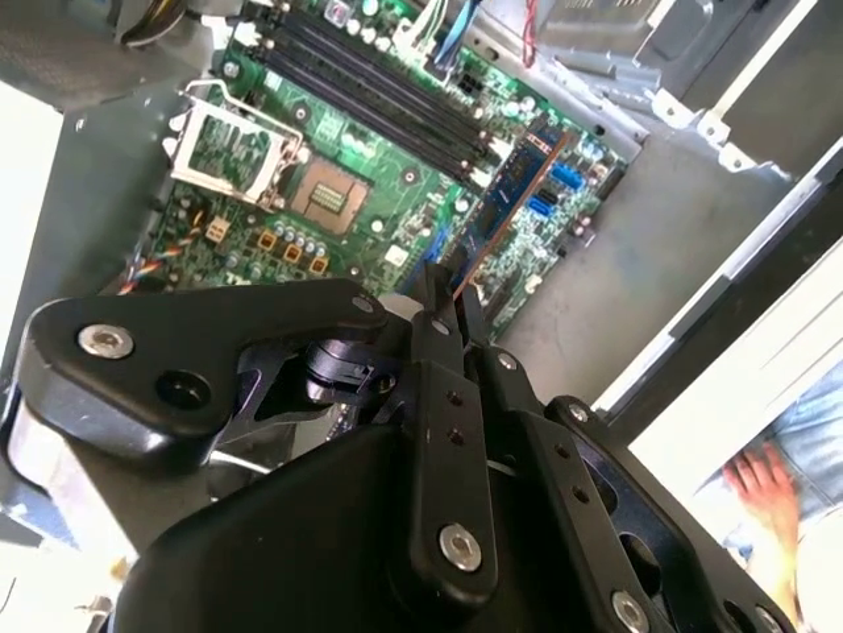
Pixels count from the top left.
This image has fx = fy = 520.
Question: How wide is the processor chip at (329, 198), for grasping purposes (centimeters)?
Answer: 4.1cm

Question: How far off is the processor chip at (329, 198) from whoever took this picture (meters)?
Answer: 0.334m

